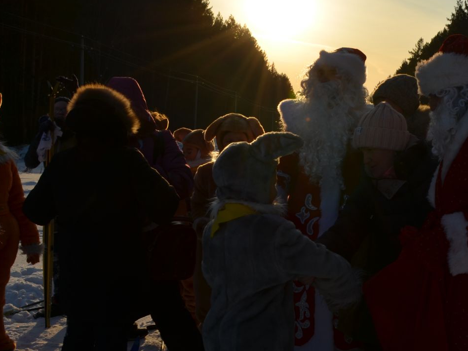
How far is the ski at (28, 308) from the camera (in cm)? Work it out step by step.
Opposite edges: (4, 309), (43, 309)
Real size ~ 33.9 cm
Size in the image = 43 - 4 = 39 px
Focal length ~ 590 px
Distance from the camera = focal length * real size / size in the image = 590 * 33.9 / 39 = 512.8 cm
